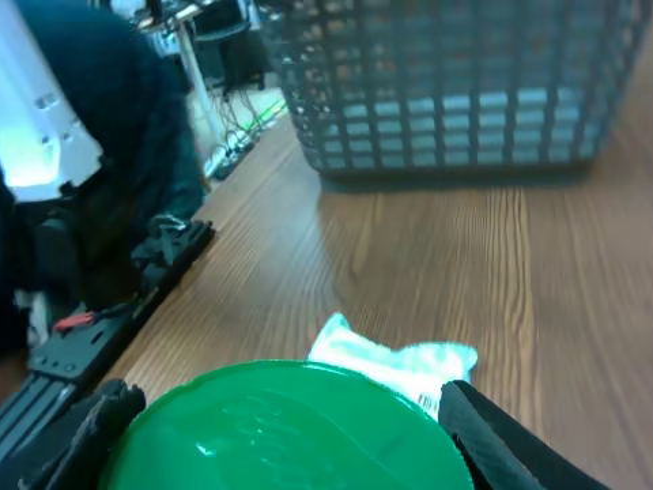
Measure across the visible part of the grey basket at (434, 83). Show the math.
Real span ≈ 33.7 cm
Opposite edges: (282, 87), (625, 87)
Apparent span = 625 - 282 = 343 px
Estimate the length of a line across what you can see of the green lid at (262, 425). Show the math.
Real span ≈ 5.9 cm
Opposite edges: (131, 425), (438, 425)
Apparent span = 438 - 131 = 307 px
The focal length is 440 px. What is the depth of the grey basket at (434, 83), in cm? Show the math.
Depth = focal length · real span / apparent span = 440 · 33.7 / 343 = 43.2 cm
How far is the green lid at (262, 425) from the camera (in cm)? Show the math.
Depth = focal length · real span / apparent span = 440 · 5.9 / 307 = 8.5 cm
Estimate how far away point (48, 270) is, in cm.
41.6
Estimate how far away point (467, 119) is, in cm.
46.3
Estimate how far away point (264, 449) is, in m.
0.083
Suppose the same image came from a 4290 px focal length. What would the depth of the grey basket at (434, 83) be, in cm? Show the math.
Depth = focal length · real span / apparent span = 4290 · 33.7 / 343 = 421.5 cm
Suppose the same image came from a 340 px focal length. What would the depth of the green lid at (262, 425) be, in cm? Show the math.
Depth = focal length · real span / apparent span = 340 · 5.9 / 307 = 6.5 cm
